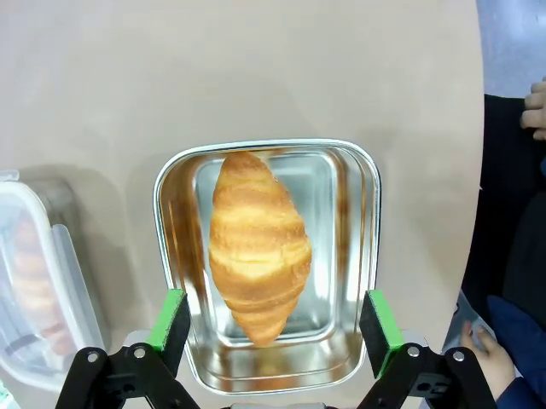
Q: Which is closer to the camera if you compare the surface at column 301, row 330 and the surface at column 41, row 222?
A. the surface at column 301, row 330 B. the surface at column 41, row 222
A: B.
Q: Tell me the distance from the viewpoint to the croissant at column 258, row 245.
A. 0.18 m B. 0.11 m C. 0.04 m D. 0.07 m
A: A.
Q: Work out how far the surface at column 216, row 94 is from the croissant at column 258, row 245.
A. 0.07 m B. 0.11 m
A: B.
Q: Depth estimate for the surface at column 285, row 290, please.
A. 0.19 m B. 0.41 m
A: A.
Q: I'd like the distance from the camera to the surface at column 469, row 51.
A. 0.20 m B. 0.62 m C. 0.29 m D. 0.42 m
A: A.
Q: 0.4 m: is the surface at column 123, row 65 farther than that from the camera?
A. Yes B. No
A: B.
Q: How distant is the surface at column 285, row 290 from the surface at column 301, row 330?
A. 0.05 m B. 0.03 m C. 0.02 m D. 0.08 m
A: D.
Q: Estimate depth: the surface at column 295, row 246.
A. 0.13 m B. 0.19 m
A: B.
